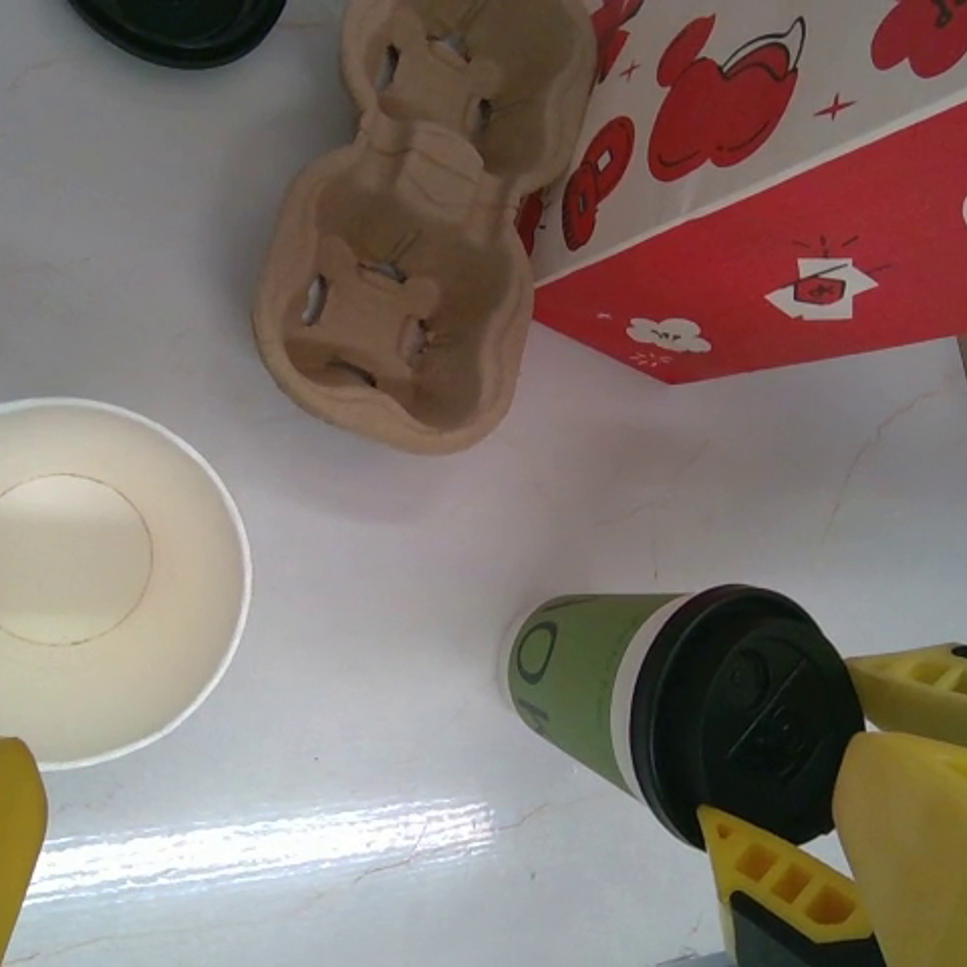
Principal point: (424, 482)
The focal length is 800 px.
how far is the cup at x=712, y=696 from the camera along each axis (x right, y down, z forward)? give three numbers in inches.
(3.5, 2.6, 9.5)
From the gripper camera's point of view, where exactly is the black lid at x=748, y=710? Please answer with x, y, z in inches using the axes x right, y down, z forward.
(4.0, 2.8, 9.7)
